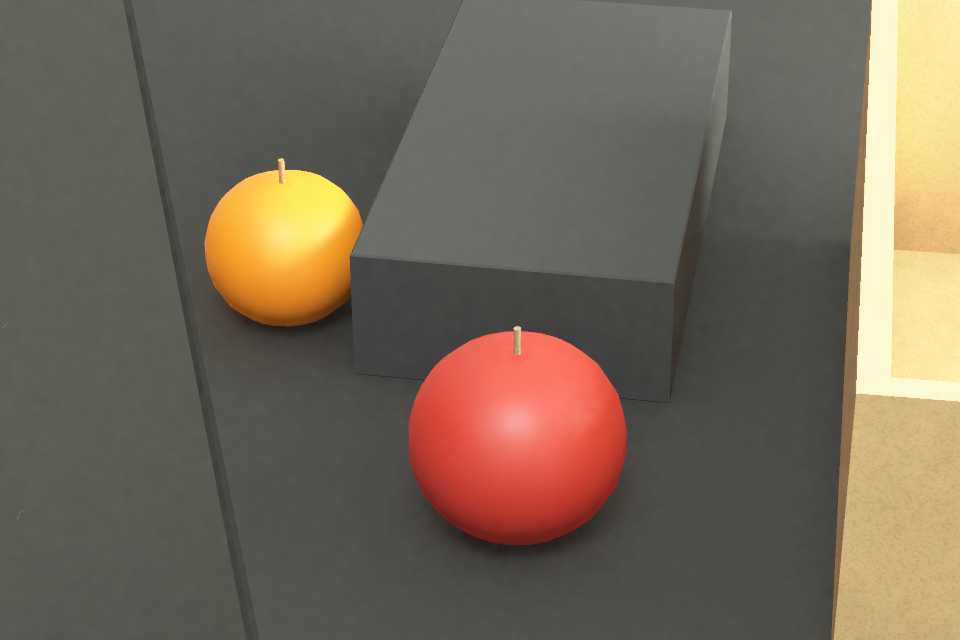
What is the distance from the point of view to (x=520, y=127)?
100.9 cm

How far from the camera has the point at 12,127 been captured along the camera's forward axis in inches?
114.03

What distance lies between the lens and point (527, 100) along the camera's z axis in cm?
103.0

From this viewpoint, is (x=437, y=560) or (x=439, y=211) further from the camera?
(x=439, y=211)

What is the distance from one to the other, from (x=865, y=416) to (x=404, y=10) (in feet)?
1.869

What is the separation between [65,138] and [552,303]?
2.035 m

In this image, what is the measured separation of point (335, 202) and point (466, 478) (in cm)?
18.0

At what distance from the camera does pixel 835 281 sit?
1.009 m

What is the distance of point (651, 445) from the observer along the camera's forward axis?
90.8 cm

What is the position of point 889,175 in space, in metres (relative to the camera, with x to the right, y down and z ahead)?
(0.143, -0.050, 0.838)

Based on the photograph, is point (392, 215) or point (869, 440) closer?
point (869, 440)

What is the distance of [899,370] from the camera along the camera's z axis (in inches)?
37.21

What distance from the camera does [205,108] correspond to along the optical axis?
114.8 cm

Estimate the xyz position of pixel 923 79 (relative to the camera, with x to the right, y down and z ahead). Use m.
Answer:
(0.181, -0.098, 0.981)

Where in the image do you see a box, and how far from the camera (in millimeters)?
(549, 189), 963 millimeters

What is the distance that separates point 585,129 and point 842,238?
0.411ft

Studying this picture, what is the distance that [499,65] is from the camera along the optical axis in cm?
105.9

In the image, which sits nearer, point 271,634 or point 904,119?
point 271,634
